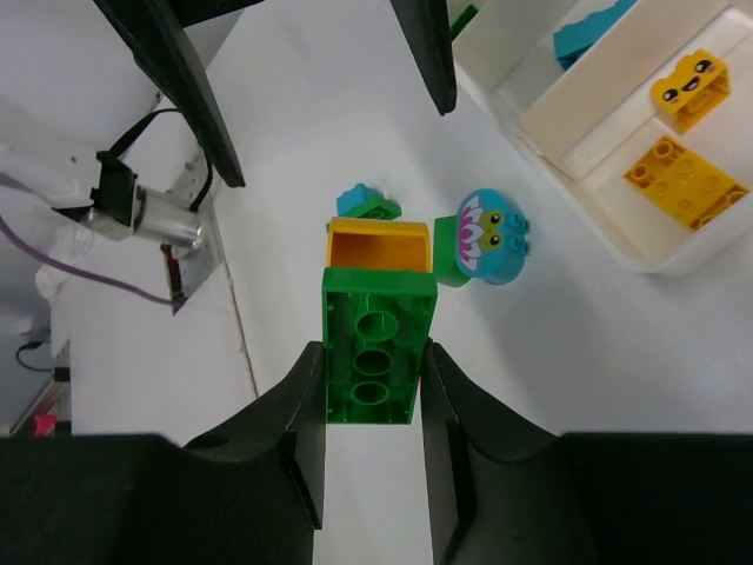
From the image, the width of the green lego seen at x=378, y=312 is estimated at 2.9 cm.
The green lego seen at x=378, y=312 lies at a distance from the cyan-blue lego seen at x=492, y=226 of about 20.6 cm.
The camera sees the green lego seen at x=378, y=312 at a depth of 12.7 cm.
